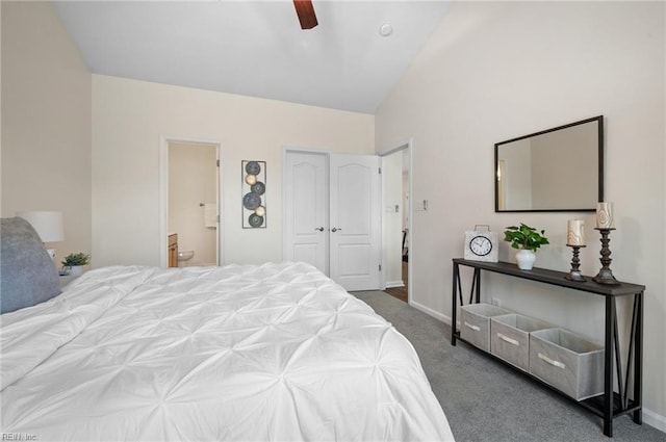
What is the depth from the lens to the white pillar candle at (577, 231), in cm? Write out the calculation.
Opposite edges: (575, 219), (575, 246)
Actual size parallel to the image plane: about 16.5 cm
Size in pixels = 246 - 219 = 27 px
Focal length: about 300 px
Distance from the camera = focal length * actual size / size in pixels = 300 * 16.5 / 27 = 183.3 cm
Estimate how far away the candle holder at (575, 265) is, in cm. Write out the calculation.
Opposite edges: (576, 245), (576, 281)
Actual size parallel to the image plane: about 21.5 cm
Size in pixels = 281 - 245 = 36 px
Distance from the camera = focal length * actual size / size in pixels = 300 * 21.5 / 36 = 179.2 cm
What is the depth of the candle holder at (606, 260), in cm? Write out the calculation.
Opposite edges: (606, 228), (607, 285)
Actual size parallel to the image plane: about 32.1 cm
Size in pixels = sqrt((607 - 606)^2 + (285 - 228)^2) = 57 px
Distance from the camera = focal length * actual size / size in pixels = 300 * 32.1 / 57 = 168.9 cm
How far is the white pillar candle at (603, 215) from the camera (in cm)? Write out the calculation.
Opposite edges: (604, 201), (604, 229)
Actual size parallel to the image plane: about 15.4 cm
Size in pixels = 229 - 201 = 28 px
Distance from the camera = focal length * actual size / size in pixels = 300 * 15.4 / 28 = 165.0 cm
